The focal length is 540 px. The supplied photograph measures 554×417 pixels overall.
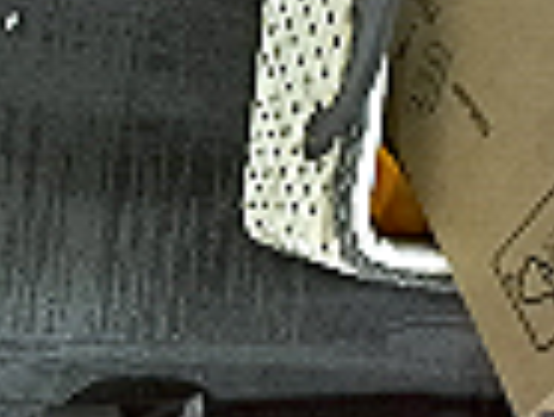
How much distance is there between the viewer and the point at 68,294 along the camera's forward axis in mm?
394

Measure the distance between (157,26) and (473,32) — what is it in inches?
9.30

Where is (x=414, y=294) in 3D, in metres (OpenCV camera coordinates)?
(0.125, 0.079, 0.493)

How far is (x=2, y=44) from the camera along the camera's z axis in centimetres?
37.4

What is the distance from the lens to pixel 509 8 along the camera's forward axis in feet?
0.868

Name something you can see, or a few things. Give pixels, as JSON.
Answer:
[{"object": "basket", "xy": [318, 98]}]

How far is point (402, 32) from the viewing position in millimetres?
359

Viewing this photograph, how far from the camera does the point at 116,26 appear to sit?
399mm

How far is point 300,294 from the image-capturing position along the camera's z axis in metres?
0.456

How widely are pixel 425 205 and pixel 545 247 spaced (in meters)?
0.091

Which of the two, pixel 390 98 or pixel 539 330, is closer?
pixel 539 330

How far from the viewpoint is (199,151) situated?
0.422m

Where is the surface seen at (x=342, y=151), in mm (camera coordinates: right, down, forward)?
(35, -30, 283)

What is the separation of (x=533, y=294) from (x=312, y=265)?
245mm

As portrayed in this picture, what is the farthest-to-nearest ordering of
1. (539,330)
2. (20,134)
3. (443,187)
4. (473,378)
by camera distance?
(473,378)
(20,134)
(443,187)
(539,330)

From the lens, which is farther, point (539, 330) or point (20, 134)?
point (20, 134)

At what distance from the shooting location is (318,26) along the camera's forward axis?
32.9cm

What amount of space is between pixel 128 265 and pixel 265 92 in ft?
0.556
